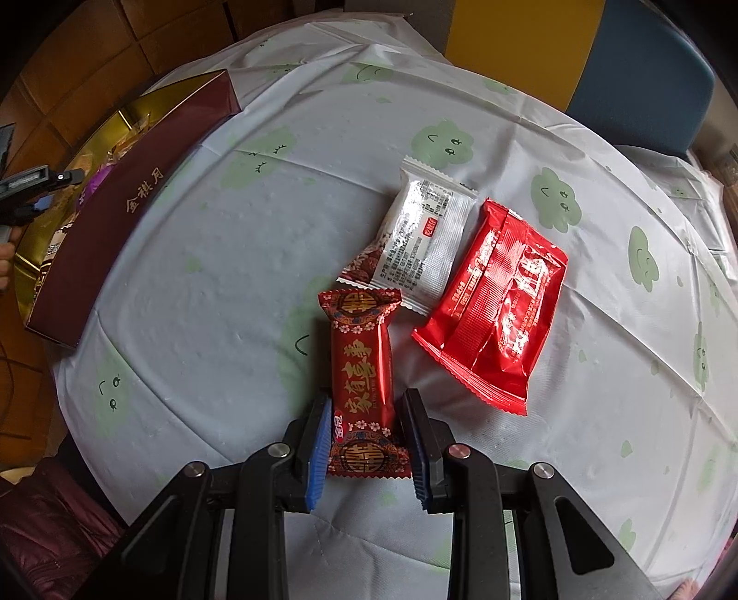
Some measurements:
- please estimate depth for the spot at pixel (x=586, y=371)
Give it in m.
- 0.123 metres.
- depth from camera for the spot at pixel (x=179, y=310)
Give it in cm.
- 13.6 centimetres.
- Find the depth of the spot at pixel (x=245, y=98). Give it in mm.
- 209 millimetres.
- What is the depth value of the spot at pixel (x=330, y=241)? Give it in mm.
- 147 millimetres.
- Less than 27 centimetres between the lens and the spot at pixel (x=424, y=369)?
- Yes.
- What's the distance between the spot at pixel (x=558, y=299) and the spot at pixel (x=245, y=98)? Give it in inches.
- 13.2 inches.
